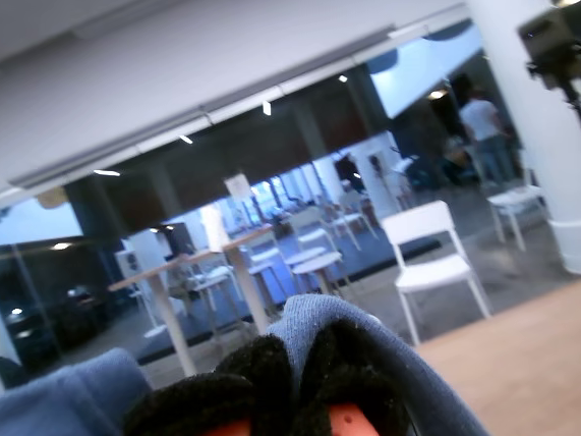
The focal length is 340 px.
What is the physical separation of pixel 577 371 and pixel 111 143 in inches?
115.38

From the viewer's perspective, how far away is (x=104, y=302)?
3.318 m

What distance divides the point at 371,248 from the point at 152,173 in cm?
217.8

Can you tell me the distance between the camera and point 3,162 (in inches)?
103.26

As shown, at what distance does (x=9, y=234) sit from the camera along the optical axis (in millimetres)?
3102

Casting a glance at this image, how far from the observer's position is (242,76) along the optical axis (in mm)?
2647

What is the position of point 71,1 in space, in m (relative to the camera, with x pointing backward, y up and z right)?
(-2.196, 1.435, -1.450)

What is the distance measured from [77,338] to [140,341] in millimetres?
632

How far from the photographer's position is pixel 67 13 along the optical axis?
7.440ft

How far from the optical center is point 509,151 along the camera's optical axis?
3.187 meters

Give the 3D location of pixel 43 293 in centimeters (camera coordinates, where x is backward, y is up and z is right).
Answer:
(-326.2, -74.5, -242.9)

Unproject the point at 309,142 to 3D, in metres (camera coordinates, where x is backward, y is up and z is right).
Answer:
(-3.269, 0.716, 0.181)

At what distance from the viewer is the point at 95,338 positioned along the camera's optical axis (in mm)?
3340

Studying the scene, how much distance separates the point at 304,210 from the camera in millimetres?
3325

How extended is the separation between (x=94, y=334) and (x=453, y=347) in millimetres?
3534

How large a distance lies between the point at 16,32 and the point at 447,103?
3492 millimetres

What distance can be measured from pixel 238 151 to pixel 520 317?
107.96 inches

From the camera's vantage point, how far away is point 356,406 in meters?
0.081
